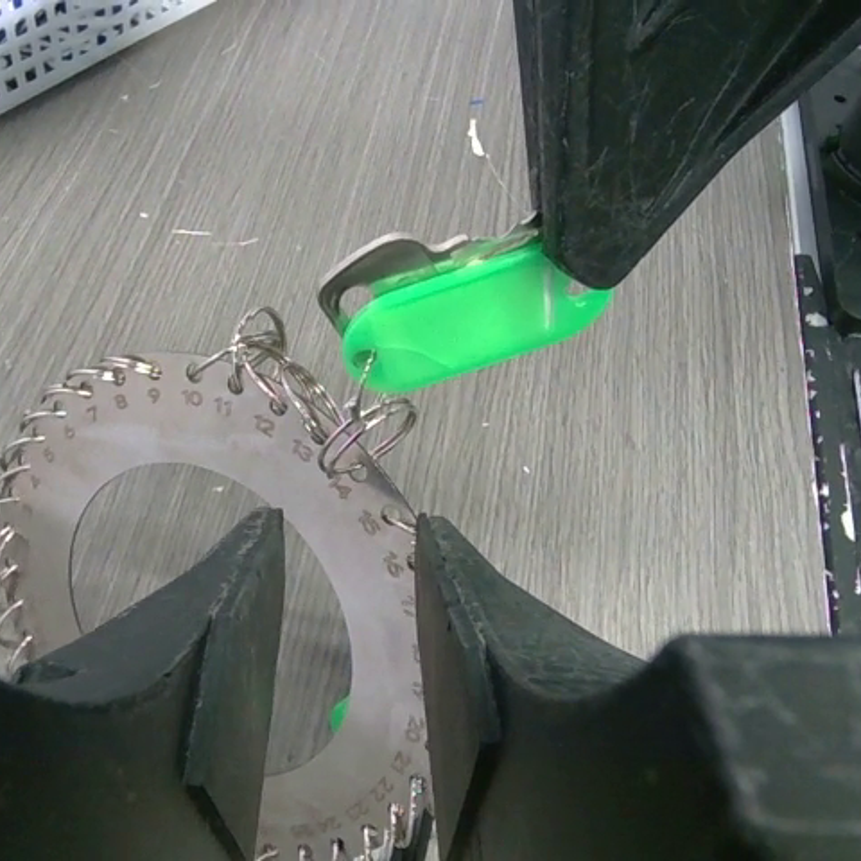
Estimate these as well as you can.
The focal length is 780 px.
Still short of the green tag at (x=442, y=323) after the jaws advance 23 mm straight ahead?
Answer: no
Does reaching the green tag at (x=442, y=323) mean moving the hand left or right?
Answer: Right for the green tag at (x=442, y=323).
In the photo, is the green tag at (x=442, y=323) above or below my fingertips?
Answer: In the photo, the green tag at (x=442, y=323) is above the fingertips.
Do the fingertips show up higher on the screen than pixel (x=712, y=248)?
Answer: No.
